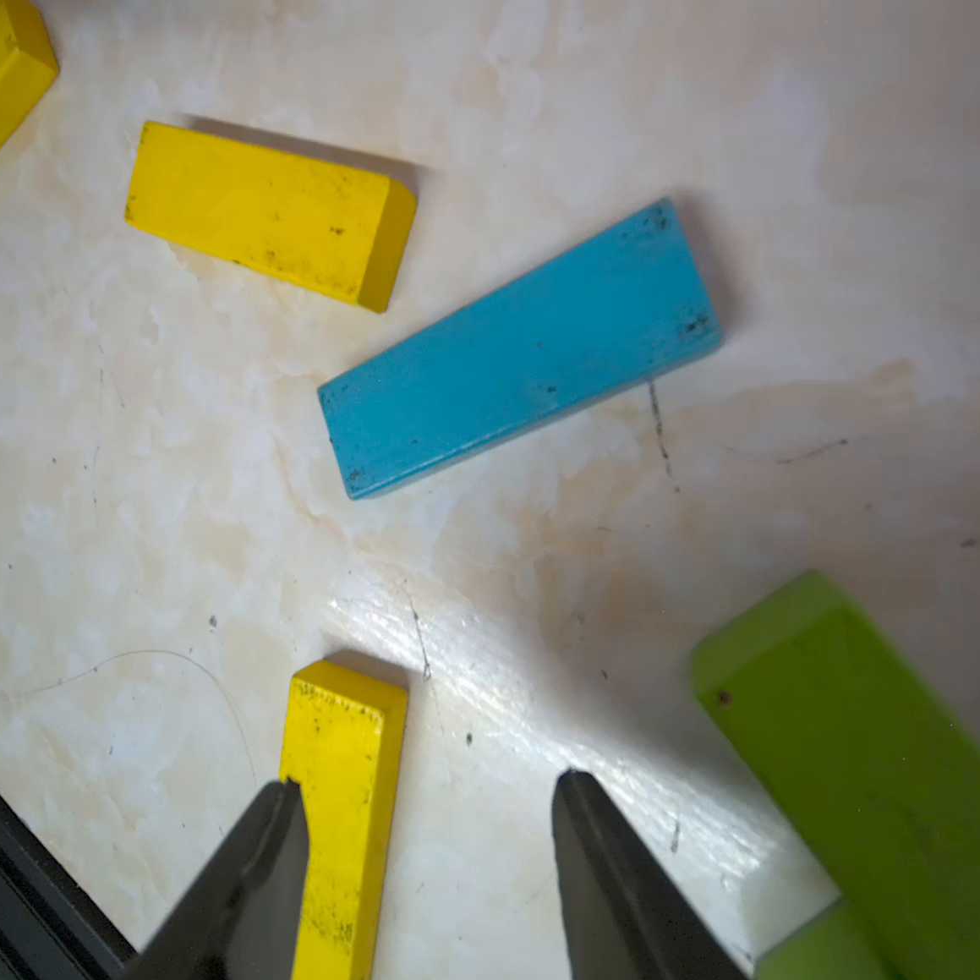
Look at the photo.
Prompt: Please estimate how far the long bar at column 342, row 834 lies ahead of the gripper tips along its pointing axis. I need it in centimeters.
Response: 3.2 cm

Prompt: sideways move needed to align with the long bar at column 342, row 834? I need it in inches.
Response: left: 0.9 in

